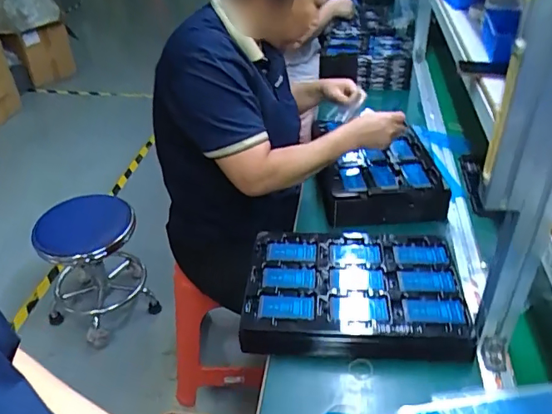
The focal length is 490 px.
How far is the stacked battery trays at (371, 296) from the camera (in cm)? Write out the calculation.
Opposite edges: (241, 312), (474, 321)
True size ≈ 37.6 cm
Size in the image = √((474 − 241)² + (321 − 312)²) = 233 px
Depth = focal length × true size / size in the image = 490 × 37.6 / 233 = 79.1 cm
